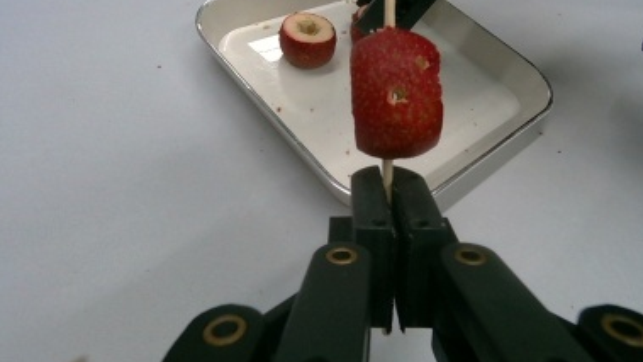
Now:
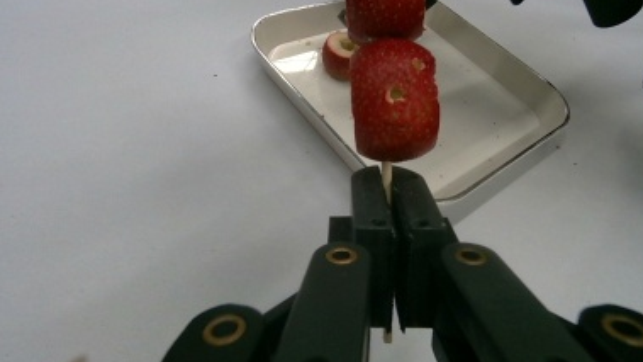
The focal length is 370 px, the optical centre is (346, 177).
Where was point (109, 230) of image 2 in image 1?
[22, 255]
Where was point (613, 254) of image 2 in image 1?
[601, 248]
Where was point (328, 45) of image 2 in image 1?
[284, 28]
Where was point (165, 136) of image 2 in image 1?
[96, 140]
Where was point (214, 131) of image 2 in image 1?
[155, 131]
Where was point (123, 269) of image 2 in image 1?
[36, 301]
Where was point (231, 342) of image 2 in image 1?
on the gripper
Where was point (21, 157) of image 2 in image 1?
out of view
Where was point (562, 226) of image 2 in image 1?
[546, 221]
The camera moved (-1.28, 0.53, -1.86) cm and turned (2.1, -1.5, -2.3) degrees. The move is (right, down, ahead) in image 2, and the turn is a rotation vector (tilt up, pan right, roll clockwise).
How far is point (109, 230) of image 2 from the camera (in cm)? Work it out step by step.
In image 1: (22, 255)
Lens distortion: small
Without the rotation = (22, 255) rotated by (-2.1, 1.5, 2.3) degrees = (33, 255)
Disparity in x = 33 - 109 = -76 px
Pixels from centre = 33 - 346 = -313 px
Depth = (focal length * move right - pixels from centre * move ahead) / disparity = (370 * (-1.28) - (-313) * (-1.86)) / (-76) = (-473.6 - 582.18) / (-76) = -1055.78 / (-76) = 13.9 cm
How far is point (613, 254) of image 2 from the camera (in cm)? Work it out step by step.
In image 1: (601, 248)
Lens distortion: small
Without the rotation = (601, 248) rotated by (-2.1, 1.5, 2.3) degrees = (614, 274)
Disparity in y = 274 - 254 = 20 px
Pixels from centre = 274 - 177 = 97 px
Depth = (focal length * move down - pixels from centre * move ahead) / disparity = (370 * 0.53 - 97 * (-1.86)) / 20 = (196.1 - (-180.42)) / 20 = 376.52 / 20 = 18.8 cm
